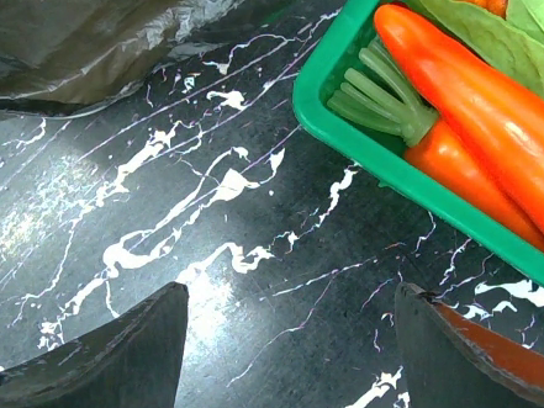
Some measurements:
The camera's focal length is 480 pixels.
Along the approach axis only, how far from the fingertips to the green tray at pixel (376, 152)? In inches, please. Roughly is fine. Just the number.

3

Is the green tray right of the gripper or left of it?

right

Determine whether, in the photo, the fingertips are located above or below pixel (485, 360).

above

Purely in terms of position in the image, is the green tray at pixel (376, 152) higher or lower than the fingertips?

higher

